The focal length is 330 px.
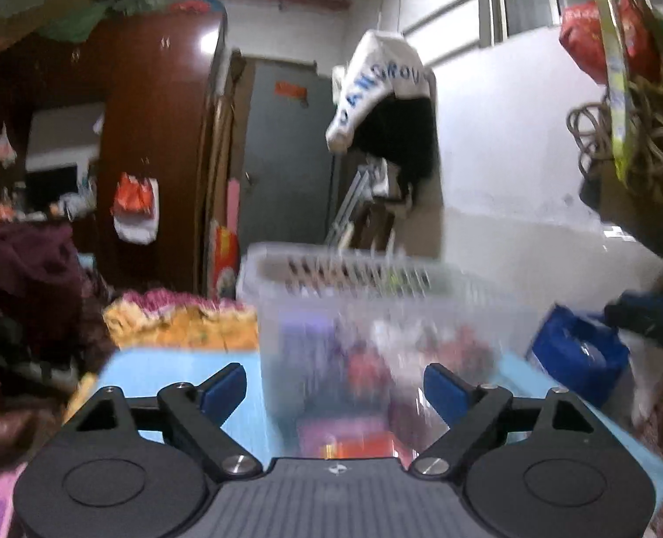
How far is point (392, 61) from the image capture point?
3.954ft

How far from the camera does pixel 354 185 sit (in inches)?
78.10

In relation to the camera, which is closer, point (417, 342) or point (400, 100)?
point (417, 342)

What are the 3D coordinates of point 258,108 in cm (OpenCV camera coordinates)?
(-58.5, -131.0, 237.9)

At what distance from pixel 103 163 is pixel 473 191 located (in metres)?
2.325

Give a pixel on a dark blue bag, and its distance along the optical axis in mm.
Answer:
(575, 355), 561 mm

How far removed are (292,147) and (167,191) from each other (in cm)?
105.8

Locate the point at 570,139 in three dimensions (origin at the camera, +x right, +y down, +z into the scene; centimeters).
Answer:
(66.9, -38.2, 68.7)

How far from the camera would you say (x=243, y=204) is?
2.548 m

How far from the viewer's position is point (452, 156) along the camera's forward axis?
47.98 inches

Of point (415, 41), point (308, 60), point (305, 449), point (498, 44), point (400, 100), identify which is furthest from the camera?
point (308, 60)

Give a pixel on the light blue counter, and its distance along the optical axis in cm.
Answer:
(168, 373), 31.0 cm

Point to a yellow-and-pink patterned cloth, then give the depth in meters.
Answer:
(172,316), 1.017 meters

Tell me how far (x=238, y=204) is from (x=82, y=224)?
127.5cm

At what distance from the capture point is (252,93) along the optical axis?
2.337 metres

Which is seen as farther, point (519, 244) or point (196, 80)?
point (196, 80)

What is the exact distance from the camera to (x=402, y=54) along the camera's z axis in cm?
121.9

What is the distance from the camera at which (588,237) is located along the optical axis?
0.655m

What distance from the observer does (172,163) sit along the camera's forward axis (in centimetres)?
201.6

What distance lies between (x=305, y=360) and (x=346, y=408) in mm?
65
